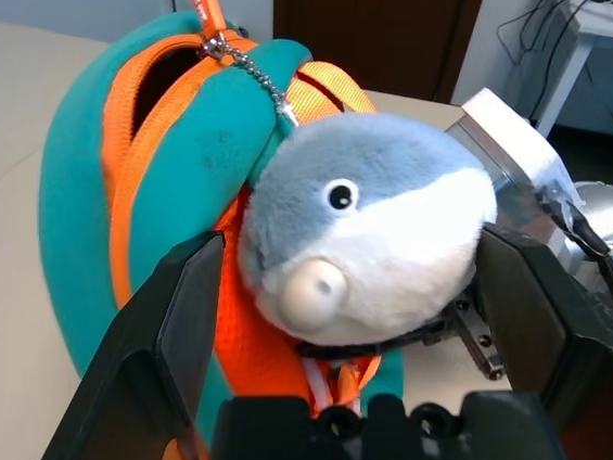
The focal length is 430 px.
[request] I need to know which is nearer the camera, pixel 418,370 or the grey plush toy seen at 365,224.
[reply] grey plush toy seen at 365,224
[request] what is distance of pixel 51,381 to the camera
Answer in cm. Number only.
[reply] 30.7
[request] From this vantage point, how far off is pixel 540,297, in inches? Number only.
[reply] 3.3
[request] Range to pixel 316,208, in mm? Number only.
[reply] 118
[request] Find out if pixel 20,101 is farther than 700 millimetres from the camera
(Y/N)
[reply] N
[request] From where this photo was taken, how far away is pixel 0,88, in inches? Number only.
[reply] 22.8
